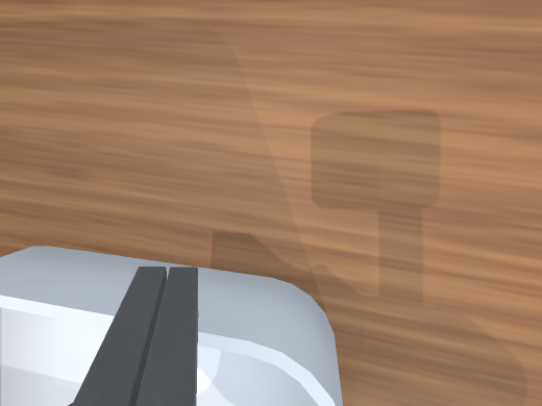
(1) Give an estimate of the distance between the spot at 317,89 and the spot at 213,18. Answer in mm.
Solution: about 56 millimeters
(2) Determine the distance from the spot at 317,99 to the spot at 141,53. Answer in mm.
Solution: about 83 millimeters
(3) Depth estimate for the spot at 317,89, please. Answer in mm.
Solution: about 166 millimeters
